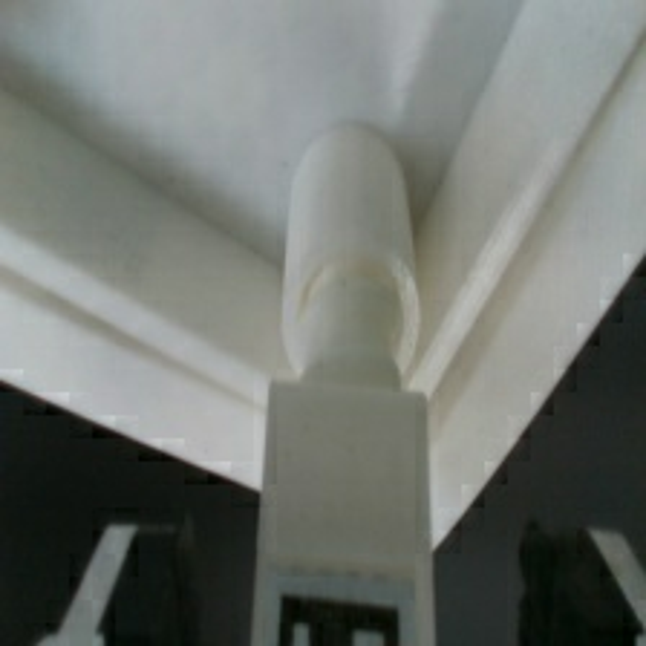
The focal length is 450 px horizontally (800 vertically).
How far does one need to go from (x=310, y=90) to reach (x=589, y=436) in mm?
130

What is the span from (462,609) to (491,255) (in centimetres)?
15.5

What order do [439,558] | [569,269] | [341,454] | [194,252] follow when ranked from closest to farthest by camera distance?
[341,454] < [569,269] < [194,252] < [439,558]

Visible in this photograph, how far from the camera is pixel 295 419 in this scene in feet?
0.24

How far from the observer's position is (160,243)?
119 millimetres

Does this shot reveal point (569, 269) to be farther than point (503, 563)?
No

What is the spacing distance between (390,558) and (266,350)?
5.8 centimetres

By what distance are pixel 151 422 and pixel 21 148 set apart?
5.0 cm

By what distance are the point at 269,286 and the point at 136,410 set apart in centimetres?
4.1

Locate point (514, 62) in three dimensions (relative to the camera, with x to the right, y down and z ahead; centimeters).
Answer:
(4.2, -3.3, 10.4)

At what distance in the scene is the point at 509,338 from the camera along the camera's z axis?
11.2cm

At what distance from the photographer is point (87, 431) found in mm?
172

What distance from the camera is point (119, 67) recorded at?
0.11 m

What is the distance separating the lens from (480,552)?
0.20m

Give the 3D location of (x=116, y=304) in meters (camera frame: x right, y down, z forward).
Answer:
(-0.050, -0.002, 0.109)

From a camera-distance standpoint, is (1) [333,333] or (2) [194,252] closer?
(1) [333,333]

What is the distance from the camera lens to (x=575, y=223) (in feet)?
0.32

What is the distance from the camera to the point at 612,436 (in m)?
0.17

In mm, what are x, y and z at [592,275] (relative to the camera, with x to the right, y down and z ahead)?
(60, -5, 103)

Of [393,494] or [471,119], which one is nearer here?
[393,494]

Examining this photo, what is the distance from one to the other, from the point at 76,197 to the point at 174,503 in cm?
9.9

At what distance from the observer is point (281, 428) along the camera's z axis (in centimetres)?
7.3

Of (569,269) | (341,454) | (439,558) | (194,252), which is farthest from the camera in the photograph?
(439,558)
